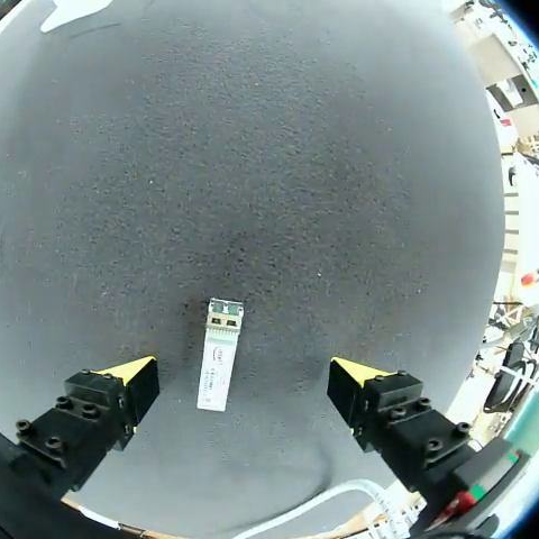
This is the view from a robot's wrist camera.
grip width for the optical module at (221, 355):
1.3 centimeters.
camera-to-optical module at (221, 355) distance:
9.7 centimeters.
